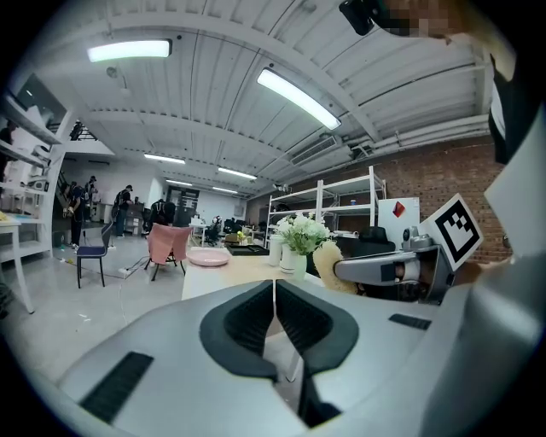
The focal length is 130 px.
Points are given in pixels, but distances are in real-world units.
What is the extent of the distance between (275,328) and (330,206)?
9.385 ft

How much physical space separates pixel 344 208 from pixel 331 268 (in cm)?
202.3

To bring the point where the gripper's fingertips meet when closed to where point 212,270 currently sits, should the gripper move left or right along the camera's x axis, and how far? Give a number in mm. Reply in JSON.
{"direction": "left", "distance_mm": 294}

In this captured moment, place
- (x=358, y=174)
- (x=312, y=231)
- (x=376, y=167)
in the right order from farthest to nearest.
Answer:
(x=358, y=174), (x=376, y=167), (x=312, y=231)

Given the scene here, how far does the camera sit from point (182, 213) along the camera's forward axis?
5149 millimetres

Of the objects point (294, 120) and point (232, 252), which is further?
point (294, 120)

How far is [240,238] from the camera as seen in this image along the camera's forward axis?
181.3 cm

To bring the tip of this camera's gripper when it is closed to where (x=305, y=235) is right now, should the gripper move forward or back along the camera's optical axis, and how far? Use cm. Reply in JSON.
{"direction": "forward", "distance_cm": 42.0}

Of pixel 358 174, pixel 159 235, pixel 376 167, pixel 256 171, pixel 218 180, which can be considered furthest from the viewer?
pixel 218 180

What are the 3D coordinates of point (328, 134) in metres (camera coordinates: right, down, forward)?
(0.852, -1.279, 1.715)

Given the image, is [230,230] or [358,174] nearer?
[358,174]

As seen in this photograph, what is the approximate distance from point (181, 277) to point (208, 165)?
369.6cm

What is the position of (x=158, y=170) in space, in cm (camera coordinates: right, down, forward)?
(-483.5, -195.6, 418.9)

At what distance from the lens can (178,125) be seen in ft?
6.195

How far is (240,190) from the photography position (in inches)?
220.64

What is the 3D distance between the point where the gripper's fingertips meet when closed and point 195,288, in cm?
42.9

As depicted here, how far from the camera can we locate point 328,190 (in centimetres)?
244.6

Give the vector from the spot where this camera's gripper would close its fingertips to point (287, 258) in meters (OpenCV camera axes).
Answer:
(0.069, 0.163, 0.538)

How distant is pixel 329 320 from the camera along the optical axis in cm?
5.1

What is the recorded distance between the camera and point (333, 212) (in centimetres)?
231.1

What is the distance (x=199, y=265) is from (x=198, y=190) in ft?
19.177

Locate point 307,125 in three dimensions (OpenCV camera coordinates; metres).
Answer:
(0.642, -1.712, 2.068)

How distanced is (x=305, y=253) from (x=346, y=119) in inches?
94.56

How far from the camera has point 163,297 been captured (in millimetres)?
1134

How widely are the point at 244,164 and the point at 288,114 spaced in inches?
95.95

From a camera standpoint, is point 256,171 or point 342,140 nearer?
point 342,140

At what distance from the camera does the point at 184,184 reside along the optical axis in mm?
4989
